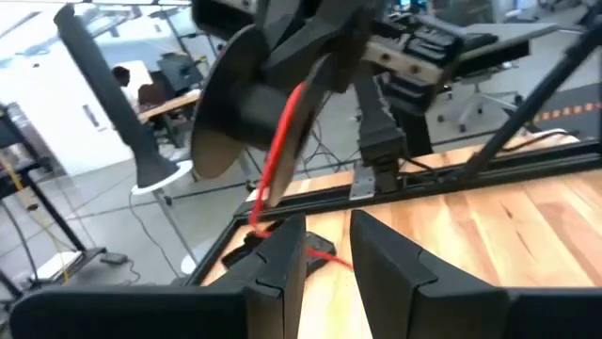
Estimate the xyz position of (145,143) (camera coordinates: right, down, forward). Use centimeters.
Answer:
(-92.9, -16.9, 178.0)

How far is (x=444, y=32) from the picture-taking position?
0.193 metres

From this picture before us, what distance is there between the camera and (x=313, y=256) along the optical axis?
0.518 metres

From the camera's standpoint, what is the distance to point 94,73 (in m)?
1.618

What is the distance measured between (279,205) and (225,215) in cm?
197.6

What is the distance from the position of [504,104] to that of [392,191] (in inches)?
95.28

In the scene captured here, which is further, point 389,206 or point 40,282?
point 40,282

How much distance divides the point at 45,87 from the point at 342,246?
17.728ft

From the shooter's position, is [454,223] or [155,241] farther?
[155,241]

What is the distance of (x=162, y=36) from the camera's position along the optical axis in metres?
4.024

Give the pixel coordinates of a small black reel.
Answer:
(240, 104)

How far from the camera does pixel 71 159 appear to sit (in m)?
4.650

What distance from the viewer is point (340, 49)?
0.188 metres

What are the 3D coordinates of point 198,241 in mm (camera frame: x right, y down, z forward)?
(-799, 528, 2323)

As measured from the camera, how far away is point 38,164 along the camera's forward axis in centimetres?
213.1

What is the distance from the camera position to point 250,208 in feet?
2.483

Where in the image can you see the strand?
(274, 160)

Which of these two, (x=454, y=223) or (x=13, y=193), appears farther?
(x=13, y=193)

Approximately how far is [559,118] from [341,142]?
1723 mm
